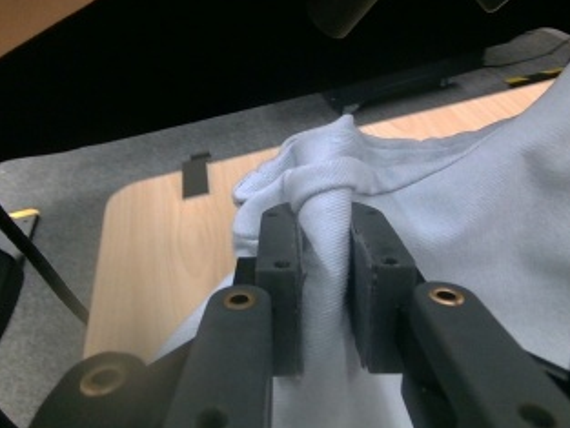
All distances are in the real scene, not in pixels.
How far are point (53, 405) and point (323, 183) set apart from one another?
0.235 feet

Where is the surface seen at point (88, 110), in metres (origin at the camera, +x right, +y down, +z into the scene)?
(-0.619, -0.327, 1.237)

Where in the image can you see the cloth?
(518,193)

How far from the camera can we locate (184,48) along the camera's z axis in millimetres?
1154

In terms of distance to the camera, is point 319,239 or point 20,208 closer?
point 319,239

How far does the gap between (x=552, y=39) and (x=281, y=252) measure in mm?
1945

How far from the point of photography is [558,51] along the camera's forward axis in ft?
4.899

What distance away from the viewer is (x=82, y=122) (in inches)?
49.89

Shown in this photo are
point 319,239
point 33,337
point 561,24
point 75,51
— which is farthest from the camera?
point 561,24

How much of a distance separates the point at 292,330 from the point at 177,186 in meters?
0.256

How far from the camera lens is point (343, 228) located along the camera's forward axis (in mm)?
91

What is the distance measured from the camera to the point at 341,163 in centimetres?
10.8

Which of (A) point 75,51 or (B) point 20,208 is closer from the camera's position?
(A) point 75,51

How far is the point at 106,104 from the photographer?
48.71 inches

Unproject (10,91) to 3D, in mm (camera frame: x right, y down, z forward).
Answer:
(-813, -361, 1156)

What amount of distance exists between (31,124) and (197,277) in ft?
4.215

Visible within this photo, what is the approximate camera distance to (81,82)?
3.845 ft

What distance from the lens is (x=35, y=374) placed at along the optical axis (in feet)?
3.081
